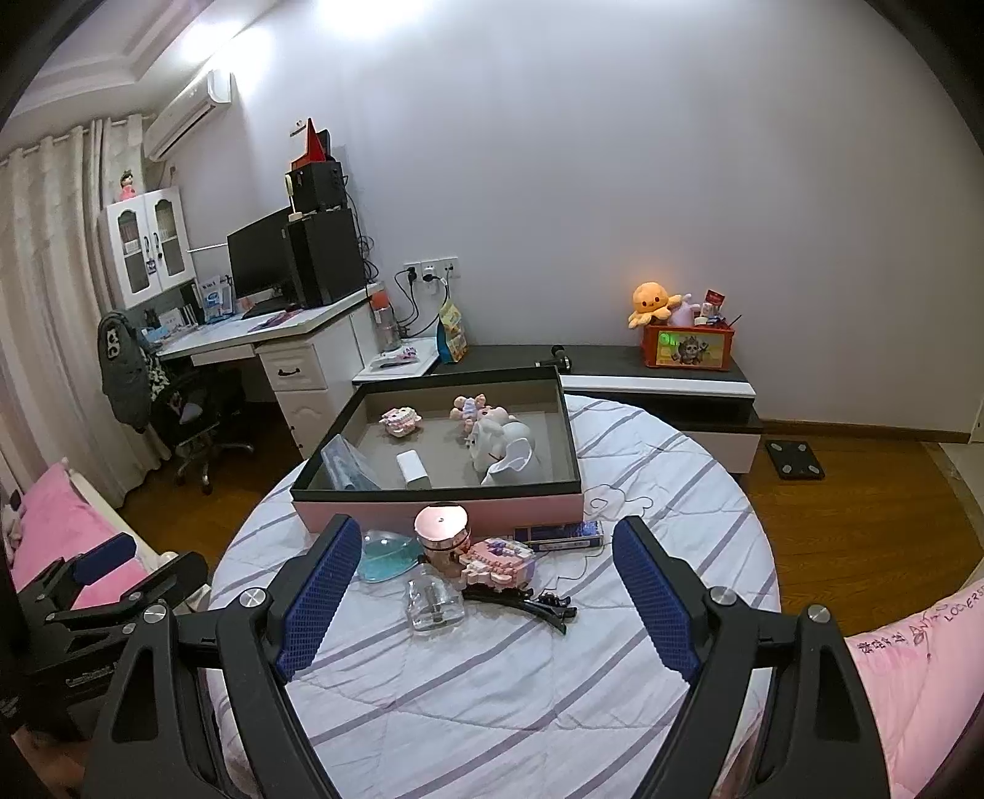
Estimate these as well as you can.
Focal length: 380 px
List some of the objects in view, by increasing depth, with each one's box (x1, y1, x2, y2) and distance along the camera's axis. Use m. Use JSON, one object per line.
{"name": "black hair clip", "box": [462, 584, 577, 634], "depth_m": 0.255}
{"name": "clear glass bottle", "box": [407, 567, 465, 632], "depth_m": 0.276}
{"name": "pink lidded jar", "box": [415, 505, 471, 578], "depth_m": 0.290}
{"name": "teal transparent container", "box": [357, 530, 424, 583], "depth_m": 0.320}
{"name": "white small box", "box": [396, 450, 432, 489], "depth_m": 0.369}
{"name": "white plush toy", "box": [466, 407, 534, 477], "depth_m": 0.385}
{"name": "pink black open box", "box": [292, 367, 583, 538], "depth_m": 0.509}
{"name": "orange octopus plush", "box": [629, 282, 683, 328], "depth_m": 1.164}
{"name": "black bathroom scale", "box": [764, 439, 825, 480], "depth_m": 1.226}
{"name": "black computer monitor", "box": [227, 207, 291, 297], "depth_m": 1.457}

